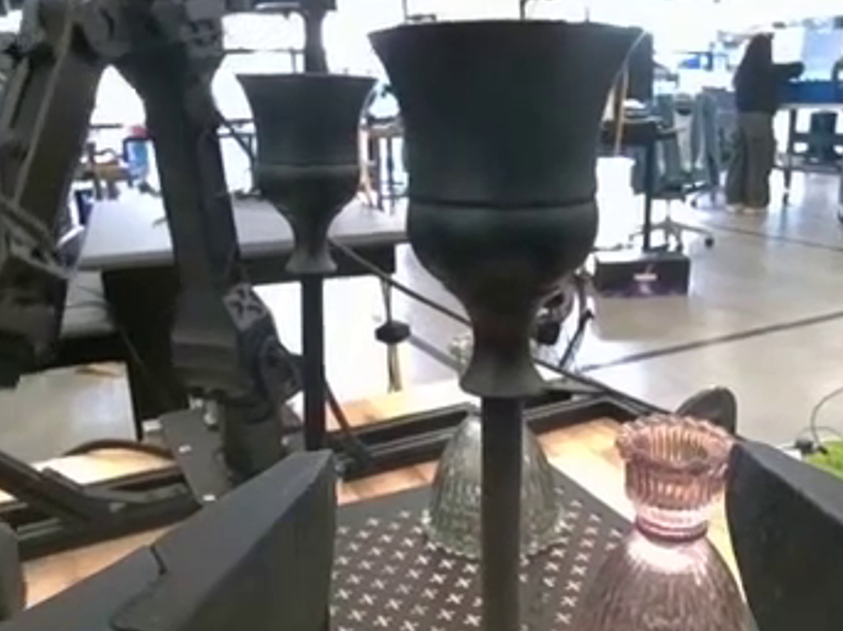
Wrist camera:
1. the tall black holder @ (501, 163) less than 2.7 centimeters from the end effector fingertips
no
